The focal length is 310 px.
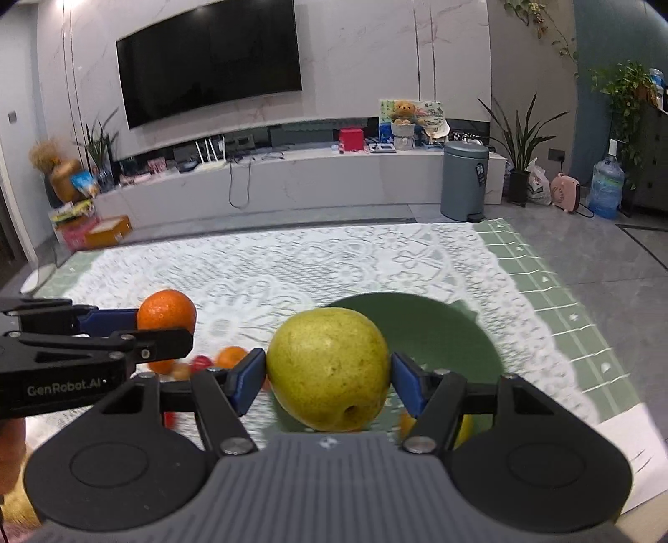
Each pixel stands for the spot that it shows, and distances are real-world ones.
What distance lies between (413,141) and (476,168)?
1.617ft

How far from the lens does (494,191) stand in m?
1.678

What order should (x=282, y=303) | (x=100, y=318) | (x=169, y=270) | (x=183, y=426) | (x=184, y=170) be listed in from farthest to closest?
(x=184, y=170), (x=169, y=270), (x=282, y=303), (x=183, y=426), (x=100, y=318)

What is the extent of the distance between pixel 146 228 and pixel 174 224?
0.809 feet

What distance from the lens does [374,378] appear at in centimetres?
12.5

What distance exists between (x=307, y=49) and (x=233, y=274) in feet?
5.443

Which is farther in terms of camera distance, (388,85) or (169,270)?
(388,85)

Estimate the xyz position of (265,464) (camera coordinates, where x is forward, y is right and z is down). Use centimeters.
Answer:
(4.8, -1.1, 3.2)

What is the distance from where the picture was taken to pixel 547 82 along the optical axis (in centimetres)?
142.0

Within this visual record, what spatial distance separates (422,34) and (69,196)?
8.981ft

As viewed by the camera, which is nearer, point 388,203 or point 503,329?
point 503,329

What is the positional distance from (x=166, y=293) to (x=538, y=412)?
19.6 centimetres

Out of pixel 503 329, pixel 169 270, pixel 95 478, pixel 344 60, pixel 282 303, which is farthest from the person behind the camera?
pixel 344 60

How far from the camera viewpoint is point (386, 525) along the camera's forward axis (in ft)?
0.114

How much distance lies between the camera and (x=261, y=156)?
1772mm

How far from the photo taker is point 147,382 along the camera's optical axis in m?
0.080

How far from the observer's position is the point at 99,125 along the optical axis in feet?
5.408

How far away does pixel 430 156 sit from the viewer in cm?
160.1

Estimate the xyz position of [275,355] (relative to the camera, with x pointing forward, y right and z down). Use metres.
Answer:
(0.132, -0.023, 0.032)

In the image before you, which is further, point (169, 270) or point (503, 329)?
point (169, 270)

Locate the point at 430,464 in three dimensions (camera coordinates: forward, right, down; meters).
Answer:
(0.047, 0.018, 0.033)

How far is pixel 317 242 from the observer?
59.6cm

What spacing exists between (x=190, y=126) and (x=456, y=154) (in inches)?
65.05
